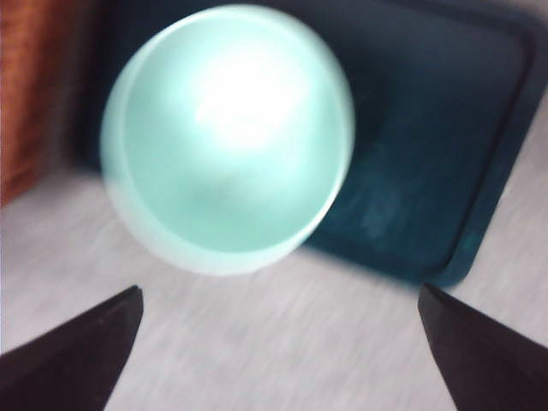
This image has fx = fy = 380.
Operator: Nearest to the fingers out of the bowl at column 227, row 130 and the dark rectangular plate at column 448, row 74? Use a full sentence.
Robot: The hand is nearer to either the bowl at column 227, row 130 or the dark rectangular plate at column 448, row 74, and that one is the bowl.
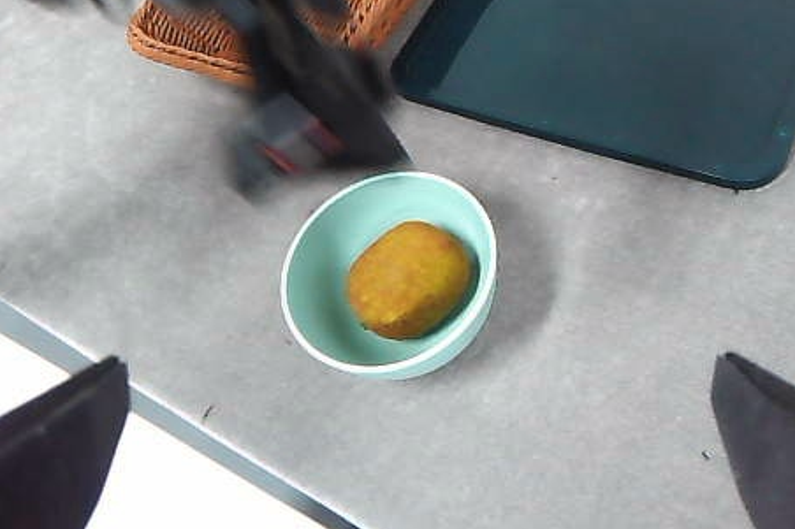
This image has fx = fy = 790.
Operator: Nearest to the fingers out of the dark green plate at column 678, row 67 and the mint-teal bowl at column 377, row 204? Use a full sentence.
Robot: The hand is nearer to either the dark green plate at column 678, row 67 or the mint-teal bowl at column 377, row 204, and that one is the mint-teal bowl.
